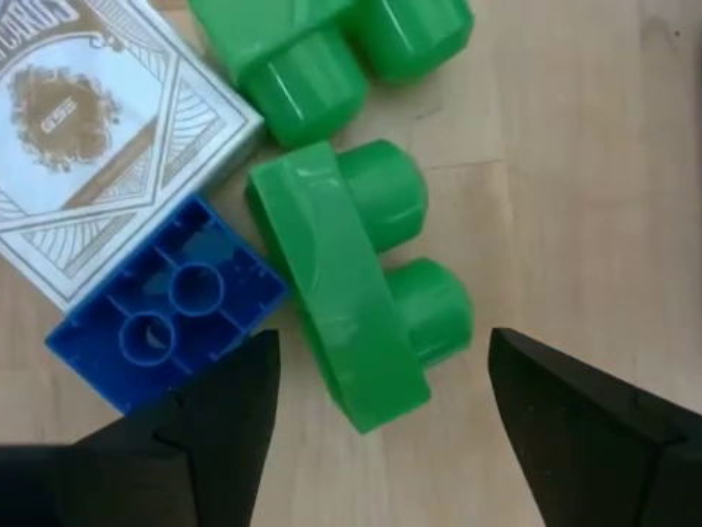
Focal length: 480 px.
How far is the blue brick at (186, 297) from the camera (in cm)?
10.6
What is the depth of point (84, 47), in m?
0.106
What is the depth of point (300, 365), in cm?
13.1
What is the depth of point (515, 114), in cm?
13.6
